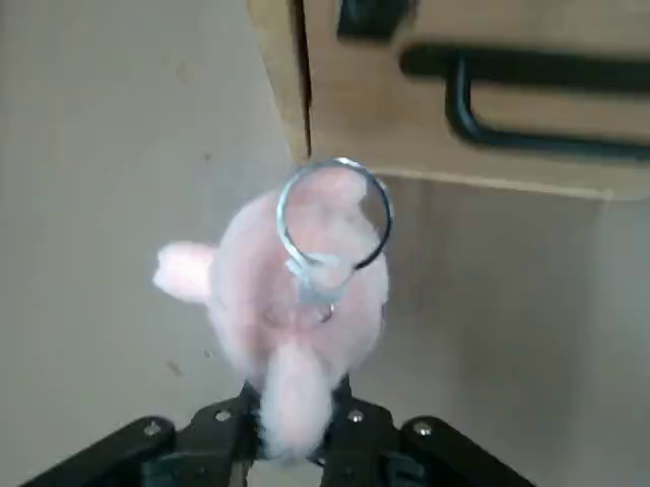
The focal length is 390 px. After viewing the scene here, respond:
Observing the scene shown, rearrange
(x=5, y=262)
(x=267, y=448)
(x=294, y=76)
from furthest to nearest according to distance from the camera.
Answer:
(x=5, y=262) → (x=294, y=76) → (x=267, y=448)

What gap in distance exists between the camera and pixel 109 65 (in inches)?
15.71

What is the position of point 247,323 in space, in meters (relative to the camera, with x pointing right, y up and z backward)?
(-0.027, -0.025, -0.129)

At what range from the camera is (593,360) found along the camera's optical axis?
1.355 ft

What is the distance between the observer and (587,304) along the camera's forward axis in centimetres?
41.3

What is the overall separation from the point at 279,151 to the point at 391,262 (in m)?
0.162

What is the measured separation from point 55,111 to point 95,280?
0.178 meters

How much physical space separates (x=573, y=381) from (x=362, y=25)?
43.4 cm

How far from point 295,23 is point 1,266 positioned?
42.3cm

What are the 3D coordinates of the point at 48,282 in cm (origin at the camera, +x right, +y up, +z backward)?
(-28.6, -3.6, -39.8)

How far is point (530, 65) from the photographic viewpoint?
0.150 meters

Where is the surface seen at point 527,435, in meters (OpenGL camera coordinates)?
(0.211, -0.199, -0.411)

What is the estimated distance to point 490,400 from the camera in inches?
16.14

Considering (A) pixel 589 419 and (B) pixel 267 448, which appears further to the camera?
(A) pixel 589 419

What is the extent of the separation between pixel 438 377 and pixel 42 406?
16.06 inches

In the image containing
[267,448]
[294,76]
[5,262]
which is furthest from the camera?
[5,262]

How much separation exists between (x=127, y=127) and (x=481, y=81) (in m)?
0.362

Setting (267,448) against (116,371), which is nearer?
(267,448)

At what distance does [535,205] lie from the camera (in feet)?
1.349

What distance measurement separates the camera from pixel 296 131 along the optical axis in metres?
0.282

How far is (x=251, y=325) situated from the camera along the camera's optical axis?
12.9cm

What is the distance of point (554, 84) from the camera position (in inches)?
6.36
